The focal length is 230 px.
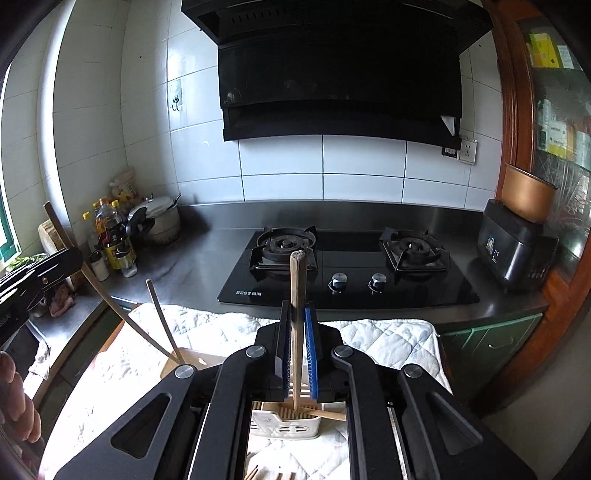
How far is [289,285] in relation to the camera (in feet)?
2.05

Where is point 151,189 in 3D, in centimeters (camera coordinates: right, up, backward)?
(-72.7, 31.5, -95.9)

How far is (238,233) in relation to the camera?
0.94 meters

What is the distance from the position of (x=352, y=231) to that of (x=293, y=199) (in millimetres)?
274

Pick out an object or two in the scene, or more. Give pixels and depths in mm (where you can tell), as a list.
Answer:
- white slotted holder [284,428]: 226 mm
- black appliance [513,251]
- white quilted cloth [388,343]: 401 mm
- black gas stove [347,266]: 694 mm

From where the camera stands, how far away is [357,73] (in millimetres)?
559

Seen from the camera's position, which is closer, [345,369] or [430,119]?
[345,369]

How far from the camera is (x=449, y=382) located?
29.0 cm

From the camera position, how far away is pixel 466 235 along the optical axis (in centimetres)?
83.0

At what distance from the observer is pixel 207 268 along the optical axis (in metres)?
0.72

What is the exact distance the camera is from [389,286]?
596 millimetres

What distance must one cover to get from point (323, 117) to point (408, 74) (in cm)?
36.2

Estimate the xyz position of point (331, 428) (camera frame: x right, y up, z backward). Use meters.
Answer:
(0.058, -0.273, -0.269)

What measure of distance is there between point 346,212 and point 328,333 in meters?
0.84

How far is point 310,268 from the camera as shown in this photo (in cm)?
68.0

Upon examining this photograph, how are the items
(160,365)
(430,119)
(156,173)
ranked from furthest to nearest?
(156,173) > (430,119) > (160,365)

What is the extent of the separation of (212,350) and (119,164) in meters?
1.06
